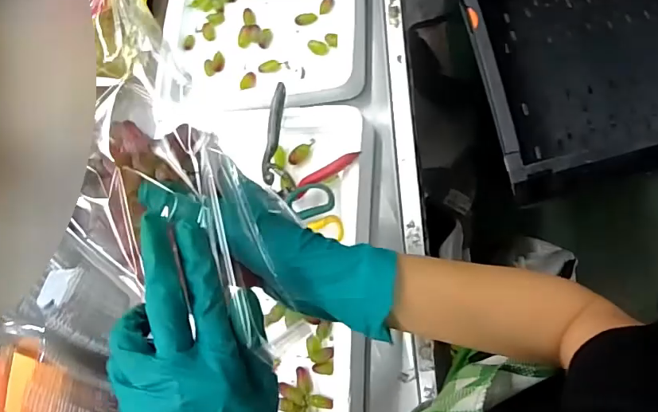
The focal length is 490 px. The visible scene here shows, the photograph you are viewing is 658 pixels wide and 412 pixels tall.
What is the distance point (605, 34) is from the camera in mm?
659

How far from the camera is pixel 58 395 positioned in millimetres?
489

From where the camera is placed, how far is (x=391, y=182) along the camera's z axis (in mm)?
546

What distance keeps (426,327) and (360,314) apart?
4.6 centimetres

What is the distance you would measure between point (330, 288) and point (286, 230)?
41mm

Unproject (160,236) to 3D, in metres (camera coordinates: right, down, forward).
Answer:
(-0.085, 0.015, 0.233)

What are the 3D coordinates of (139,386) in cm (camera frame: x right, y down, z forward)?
(-9.4, 8.4, 21.1)

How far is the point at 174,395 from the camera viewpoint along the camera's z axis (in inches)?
8.05

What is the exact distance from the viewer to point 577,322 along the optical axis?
0.933ft

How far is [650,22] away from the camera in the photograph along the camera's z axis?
632mm

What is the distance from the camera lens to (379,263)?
274 millimetres

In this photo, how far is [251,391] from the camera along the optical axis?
8.69 inches

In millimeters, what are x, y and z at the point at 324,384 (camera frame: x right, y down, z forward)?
(-11, 199, 527)

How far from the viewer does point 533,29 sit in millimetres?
709
